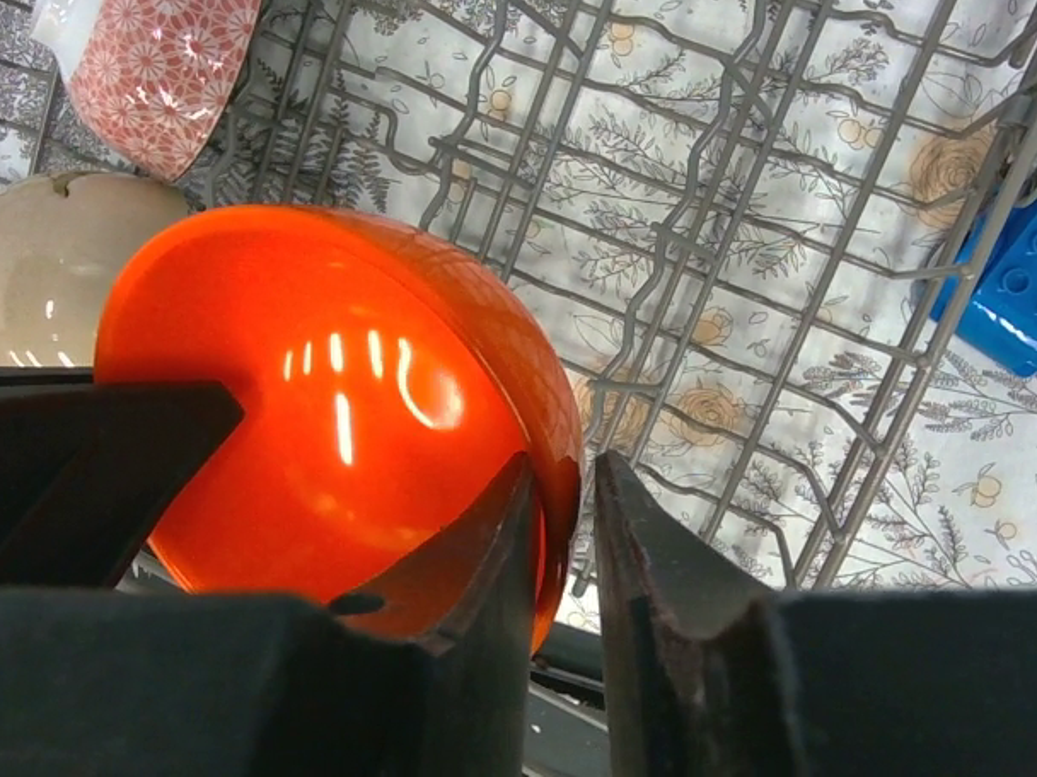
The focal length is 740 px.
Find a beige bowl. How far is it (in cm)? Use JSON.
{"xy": [58, 230], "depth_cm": 27.6}
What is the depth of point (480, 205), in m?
0.335
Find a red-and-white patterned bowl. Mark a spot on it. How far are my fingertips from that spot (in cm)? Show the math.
Where the fingertips would meet: pixel (565, 467), depth ≈ 14.9 cm
Red-and-white patterned bowl: pixel (144, 19), depth ≈ 25.6 cm
Ahead = object depth - fingertip depth = 25.6 - 14.9 = 10.7 cm
Right of the fingertips ≈ -14.8 cm
Down from the fingertips ≈ -14.4 cm
Total distance = √(ahead² + right² + down²) = √(10.7² + (-14.8)² + (-14.4)²) = 23.3 cm
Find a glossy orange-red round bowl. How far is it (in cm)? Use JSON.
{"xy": [379, 355], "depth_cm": 18.4}
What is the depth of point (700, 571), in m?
0.084
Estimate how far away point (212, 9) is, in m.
0.261
